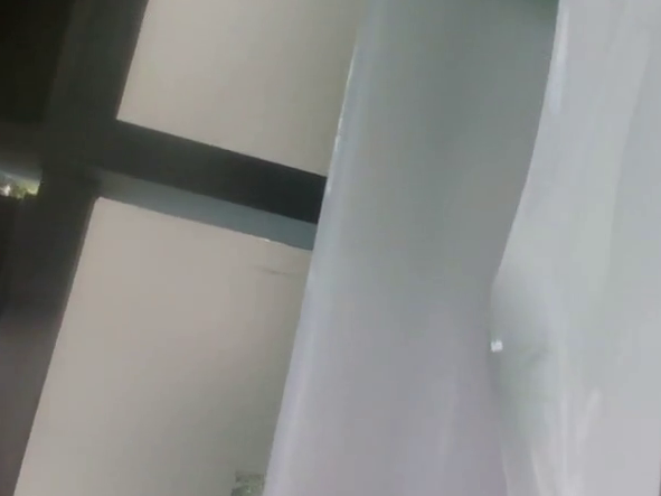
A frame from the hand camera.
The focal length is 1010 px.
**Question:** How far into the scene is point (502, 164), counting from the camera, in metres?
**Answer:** 0.417 m

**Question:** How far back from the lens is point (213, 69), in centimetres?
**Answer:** 95.1 cm

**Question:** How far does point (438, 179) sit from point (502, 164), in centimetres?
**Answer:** 2.9 cm

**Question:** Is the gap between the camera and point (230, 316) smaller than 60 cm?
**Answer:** no

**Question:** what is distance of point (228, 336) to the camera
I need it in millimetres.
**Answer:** 939 mm

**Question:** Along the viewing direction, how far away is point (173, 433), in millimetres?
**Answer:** 911 mm

